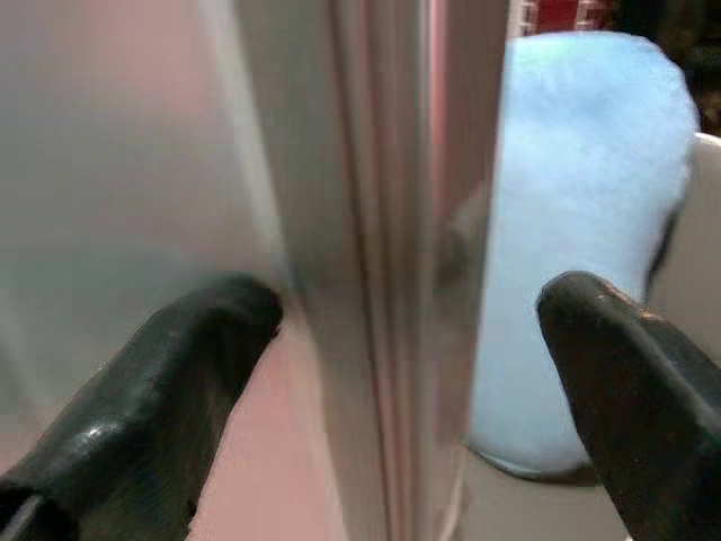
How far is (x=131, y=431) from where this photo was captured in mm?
57

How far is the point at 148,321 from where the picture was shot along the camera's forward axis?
7.2 cm

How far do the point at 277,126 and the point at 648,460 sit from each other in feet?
0.259

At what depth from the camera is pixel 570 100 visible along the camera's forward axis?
417 mm

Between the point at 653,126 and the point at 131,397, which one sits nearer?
the point at 131,397

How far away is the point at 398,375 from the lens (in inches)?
4.58

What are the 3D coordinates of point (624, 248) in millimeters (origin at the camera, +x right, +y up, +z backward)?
(229, 15, -386)

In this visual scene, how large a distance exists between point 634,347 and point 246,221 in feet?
0.232

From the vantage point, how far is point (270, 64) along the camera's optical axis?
0.073 metres

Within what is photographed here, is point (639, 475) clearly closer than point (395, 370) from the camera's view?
Yes

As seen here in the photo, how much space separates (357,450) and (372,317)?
52 millimetres

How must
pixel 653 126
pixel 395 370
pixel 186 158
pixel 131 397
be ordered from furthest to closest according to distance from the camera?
1. pixel 653 126
2. pixel 395 370
3. pixel 186 158
4. pixel 131 397

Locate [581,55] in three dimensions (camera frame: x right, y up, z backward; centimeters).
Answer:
(21.0, 19.7, -41.9)

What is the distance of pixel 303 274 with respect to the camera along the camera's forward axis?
96mm

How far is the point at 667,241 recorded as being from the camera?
0.377m

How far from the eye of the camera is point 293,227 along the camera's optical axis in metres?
0.090

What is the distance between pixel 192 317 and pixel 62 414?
0.85 inches

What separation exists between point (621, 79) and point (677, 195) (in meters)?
0.114

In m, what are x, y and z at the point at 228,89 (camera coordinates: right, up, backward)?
(-0.022, 0.029, -0.075)

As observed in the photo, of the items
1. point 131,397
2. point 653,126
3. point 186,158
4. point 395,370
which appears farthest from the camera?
point 653,126

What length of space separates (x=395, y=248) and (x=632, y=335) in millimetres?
46

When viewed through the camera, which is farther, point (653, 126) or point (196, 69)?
point (653, 126)

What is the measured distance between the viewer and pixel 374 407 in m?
0.122
